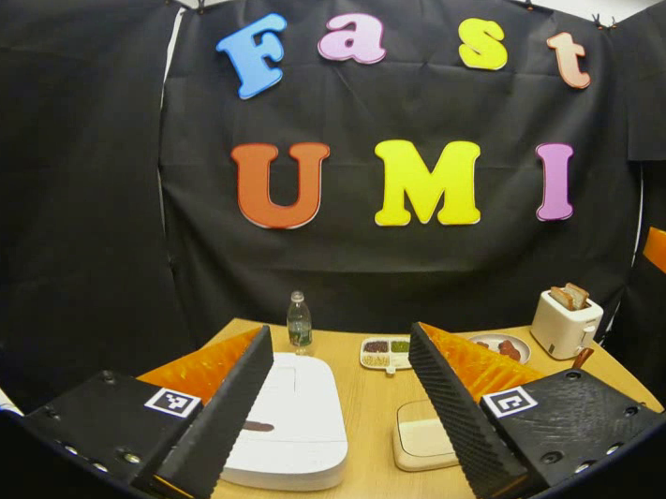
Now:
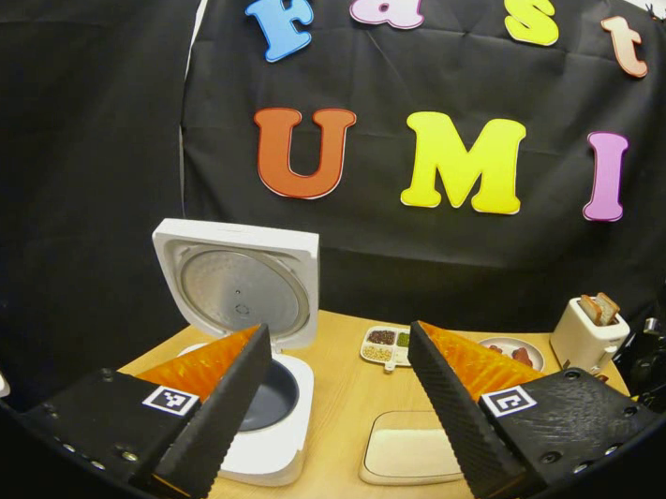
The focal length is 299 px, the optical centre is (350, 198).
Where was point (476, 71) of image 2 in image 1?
[433, 99]
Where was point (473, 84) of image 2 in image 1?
[432, 111]
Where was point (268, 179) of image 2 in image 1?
[249, 212]
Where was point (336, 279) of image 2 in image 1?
[323, 299]
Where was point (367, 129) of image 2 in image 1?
[340, 160]
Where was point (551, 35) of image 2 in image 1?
[500, 59]
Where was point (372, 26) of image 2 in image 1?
[338, 62]
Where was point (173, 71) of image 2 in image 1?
[148, 108]
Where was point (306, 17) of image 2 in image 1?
[277, 53]
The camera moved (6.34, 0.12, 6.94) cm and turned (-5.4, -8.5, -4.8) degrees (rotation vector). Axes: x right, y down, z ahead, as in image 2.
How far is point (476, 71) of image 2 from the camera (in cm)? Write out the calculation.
Match in image 1: (433, 99)
Lens distortion: too large to triangulate
Estimated depth ≈ 70.7 cm
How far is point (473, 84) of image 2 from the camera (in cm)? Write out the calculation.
Match in image 1: (432, 111)
Lens distortion: too large to triangulate
Estimated depth ≈ 72.0 cm
